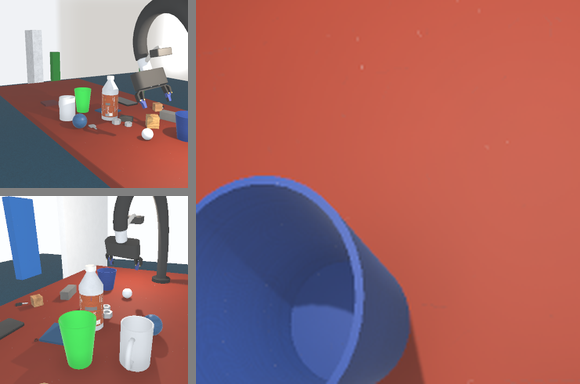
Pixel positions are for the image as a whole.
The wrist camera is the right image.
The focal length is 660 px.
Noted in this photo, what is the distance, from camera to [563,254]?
0.280 metres

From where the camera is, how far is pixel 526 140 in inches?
11.84

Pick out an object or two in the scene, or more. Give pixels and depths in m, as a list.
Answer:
- cup [272,307]: 0.302 m

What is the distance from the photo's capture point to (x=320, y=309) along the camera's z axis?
30.9cm

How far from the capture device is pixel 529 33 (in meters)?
0.316

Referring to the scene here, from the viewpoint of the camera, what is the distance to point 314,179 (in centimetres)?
33.4

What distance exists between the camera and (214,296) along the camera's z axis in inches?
10.59

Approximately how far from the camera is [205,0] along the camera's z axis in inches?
15.67

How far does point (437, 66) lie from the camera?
0.327 meters
